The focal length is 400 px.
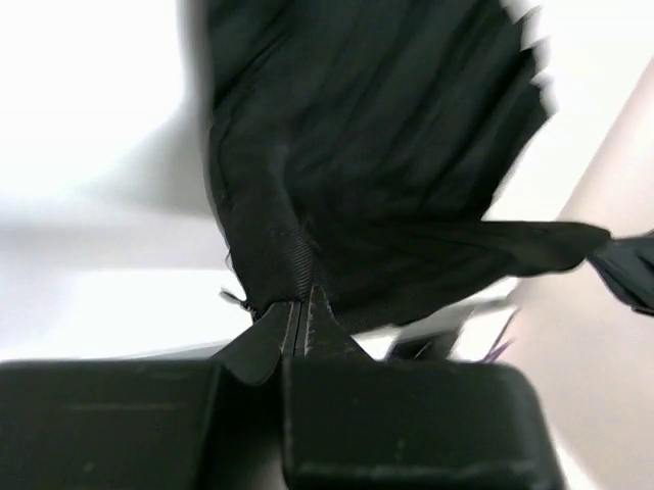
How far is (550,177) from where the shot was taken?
0.623 m

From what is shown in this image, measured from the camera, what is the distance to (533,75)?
422 millimetres

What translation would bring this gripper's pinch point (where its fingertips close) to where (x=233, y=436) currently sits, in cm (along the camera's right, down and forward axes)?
(-0.5, 0.5, -10.3)

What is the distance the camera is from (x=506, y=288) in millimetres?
752

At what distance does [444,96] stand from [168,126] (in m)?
0.241

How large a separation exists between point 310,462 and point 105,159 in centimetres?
25.0

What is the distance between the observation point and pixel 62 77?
0.668 feet

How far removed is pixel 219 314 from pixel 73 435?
32.7cm

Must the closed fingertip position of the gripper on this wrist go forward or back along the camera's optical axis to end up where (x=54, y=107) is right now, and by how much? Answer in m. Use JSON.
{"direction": "forward", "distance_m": 0.058}

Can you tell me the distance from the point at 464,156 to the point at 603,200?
1.460 ft

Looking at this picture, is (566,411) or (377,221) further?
(566,411)

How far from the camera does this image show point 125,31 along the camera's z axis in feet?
0.690

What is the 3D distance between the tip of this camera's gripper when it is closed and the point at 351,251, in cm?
17.9

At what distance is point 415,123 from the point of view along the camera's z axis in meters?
0.351

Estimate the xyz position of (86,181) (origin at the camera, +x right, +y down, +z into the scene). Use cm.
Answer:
(-13.7, -4.0, 23.4)

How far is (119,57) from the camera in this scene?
8.44 inches

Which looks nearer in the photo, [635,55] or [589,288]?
[635,55]

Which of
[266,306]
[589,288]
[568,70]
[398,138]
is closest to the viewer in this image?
[266,306]

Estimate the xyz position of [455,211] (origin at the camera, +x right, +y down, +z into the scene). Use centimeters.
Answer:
(14.8, -4.0, 43.6)

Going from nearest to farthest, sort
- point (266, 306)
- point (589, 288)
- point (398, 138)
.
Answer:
point (266, 306) < point (398, 138) < point (589, 288)

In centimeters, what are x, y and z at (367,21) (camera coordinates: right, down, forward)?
(3.3, -15.6, 27.3)

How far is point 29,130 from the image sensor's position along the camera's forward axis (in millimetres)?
206

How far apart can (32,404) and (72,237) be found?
0.249 m

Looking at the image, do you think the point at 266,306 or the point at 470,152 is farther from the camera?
the point at 470,152

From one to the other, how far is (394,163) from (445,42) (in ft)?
0.349

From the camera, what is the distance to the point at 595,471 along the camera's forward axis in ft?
2.350

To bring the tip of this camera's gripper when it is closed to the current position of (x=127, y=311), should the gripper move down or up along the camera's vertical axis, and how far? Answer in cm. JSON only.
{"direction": "down", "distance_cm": 2.9}
